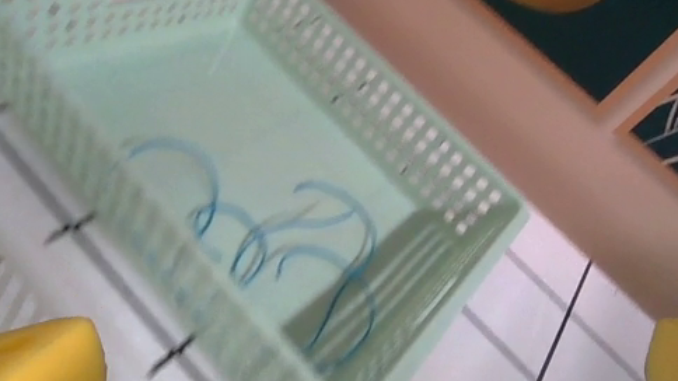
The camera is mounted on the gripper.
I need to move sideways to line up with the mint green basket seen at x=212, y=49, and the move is 14.5 centimeters left.
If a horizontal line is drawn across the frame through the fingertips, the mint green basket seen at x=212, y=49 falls above it.
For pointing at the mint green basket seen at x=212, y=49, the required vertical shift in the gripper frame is down.
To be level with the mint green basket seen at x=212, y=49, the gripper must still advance 41.9 centimeters.
